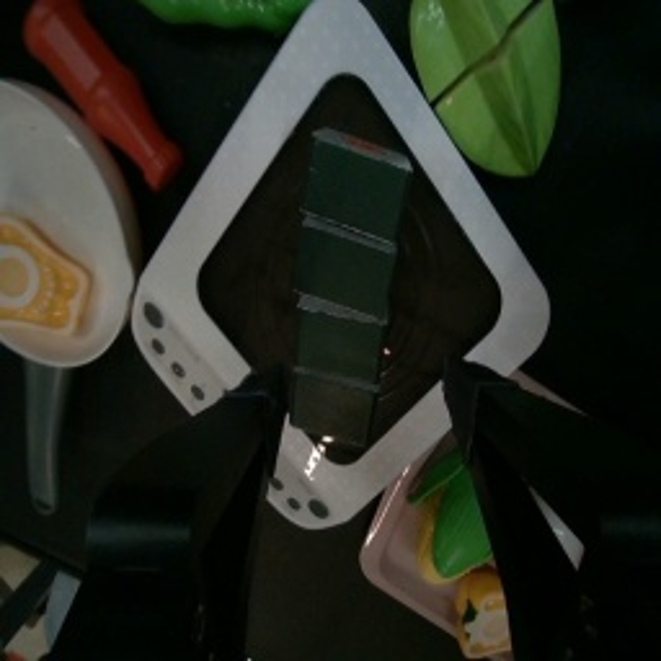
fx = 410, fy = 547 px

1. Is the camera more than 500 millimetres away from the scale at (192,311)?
No.
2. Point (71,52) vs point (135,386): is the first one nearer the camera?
Yes.
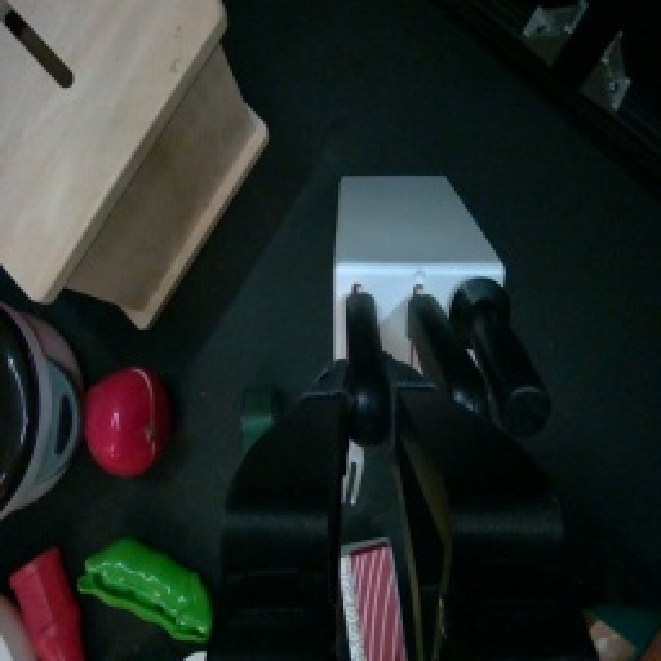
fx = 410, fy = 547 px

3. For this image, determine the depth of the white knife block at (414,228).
Roughly 220 millimetres from the viewpoint.
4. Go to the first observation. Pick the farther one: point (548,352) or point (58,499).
Probably point (58,499).
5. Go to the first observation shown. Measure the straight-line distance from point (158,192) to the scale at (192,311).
Roughly 61 millimetres.
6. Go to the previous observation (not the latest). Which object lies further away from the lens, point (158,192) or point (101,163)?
Point (158,192) is further away.
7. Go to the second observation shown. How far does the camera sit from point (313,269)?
The depth is 327 millimetres.
